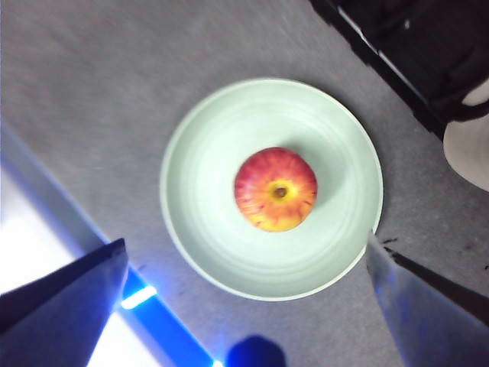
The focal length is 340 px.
Question: Fingertip proximity: the apple or the plate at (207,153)?
Answer: apple

